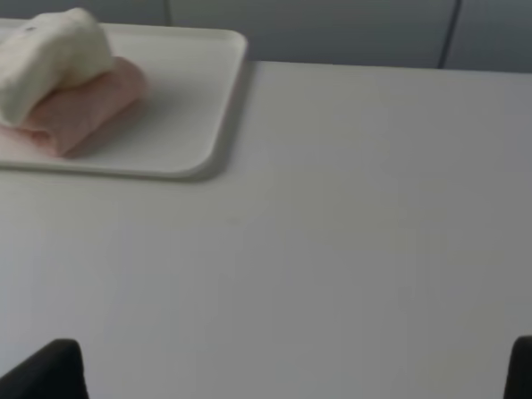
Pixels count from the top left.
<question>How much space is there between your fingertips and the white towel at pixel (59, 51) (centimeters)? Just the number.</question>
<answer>45</answer>
